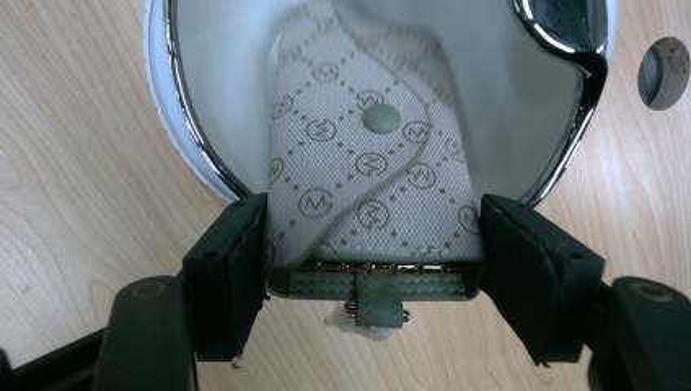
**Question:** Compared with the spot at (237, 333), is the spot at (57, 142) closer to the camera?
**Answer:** no

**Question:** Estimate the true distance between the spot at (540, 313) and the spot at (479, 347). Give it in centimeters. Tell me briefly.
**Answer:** Just about 20.5 cm.

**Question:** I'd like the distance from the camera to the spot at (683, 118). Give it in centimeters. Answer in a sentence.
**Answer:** The depth is 26.0 cm.

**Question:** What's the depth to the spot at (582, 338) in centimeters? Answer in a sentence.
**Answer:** The camera is 6.8 cm from the spot at (582, 338).

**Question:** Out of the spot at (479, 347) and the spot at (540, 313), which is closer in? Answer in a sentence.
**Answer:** The spot at (540, 313) is the nearer one.

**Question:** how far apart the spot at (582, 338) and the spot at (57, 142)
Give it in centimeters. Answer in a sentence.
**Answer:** The distance is about 20.3 cm.

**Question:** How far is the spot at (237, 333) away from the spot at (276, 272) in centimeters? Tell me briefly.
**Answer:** Straight line: 1.7 cm.

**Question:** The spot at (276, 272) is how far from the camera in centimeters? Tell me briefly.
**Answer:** 8.3 cm or so.

